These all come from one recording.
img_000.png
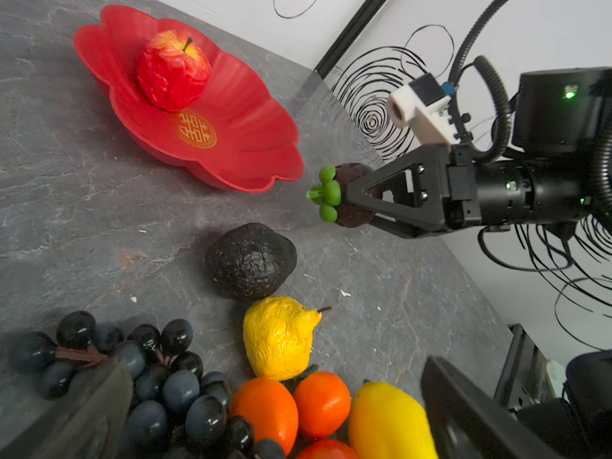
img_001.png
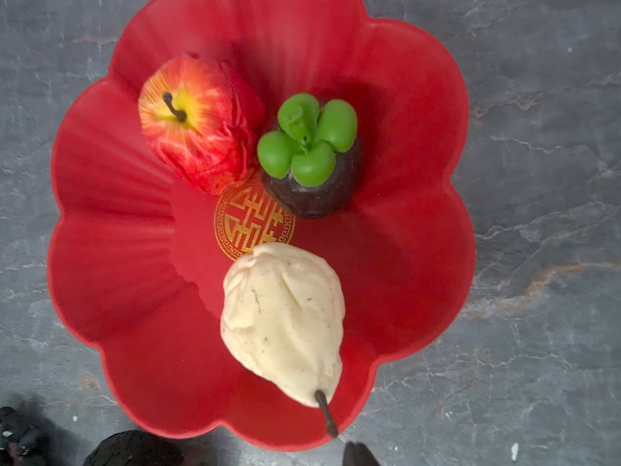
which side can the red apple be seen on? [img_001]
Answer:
left
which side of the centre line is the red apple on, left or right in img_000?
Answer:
left
